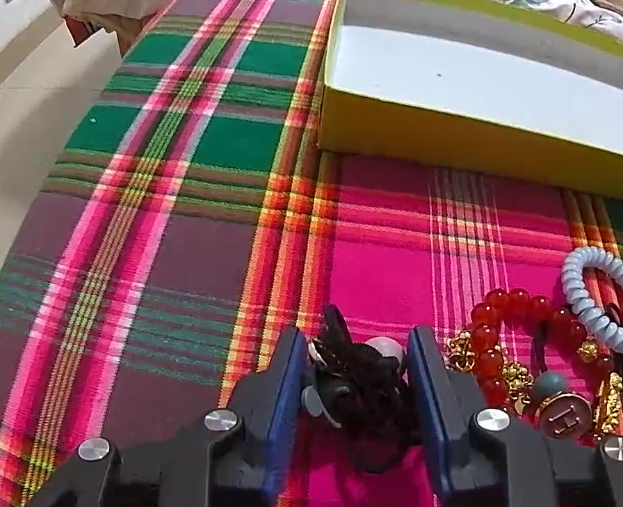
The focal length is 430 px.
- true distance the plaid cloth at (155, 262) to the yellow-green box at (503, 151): 15 cm
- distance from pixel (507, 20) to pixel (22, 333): 34 cm
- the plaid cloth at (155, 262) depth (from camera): 15 cm
